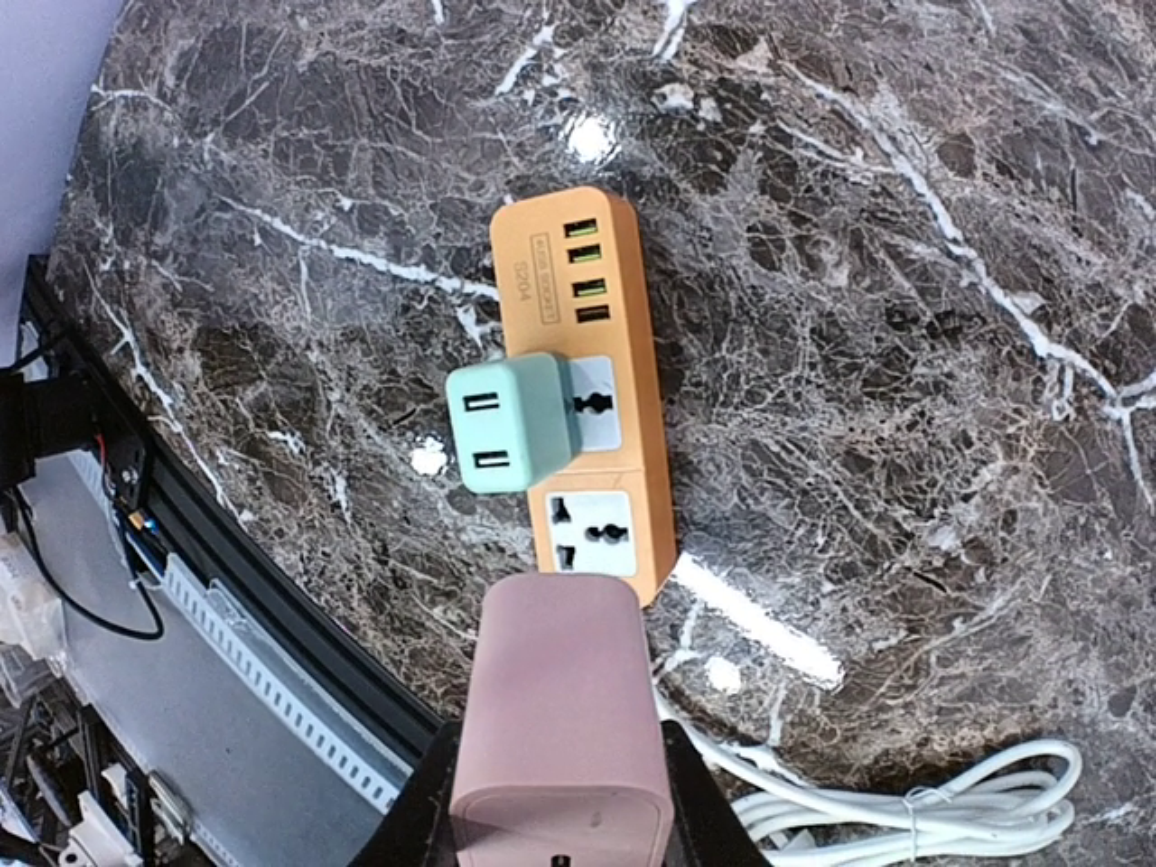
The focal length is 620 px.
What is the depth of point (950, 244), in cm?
18.8
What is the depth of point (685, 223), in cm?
22.6
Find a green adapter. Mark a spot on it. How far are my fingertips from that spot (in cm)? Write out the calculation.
Where the fingertips would meet: pixel (563, 749), depth ≈ 9.4 cm
Green adapter: pixel (512, 419), depth ≈ 18.5 cm
Forward = object depth − fingertip depth = 18.5 − 9.4 = 9.1 cm
Right of the fingertips ≈ -1.5 cm
Down from the fingertips ≈ -5.6 cm
Total distance = √(forward² + right² + down²) = √(9.1² + (-1.5)² + (-5.6)²) = 10.8 cm
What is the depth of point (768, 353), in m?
0.22
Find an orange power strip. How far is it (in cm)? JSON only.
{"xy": [568, 248], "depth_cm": 21.4}
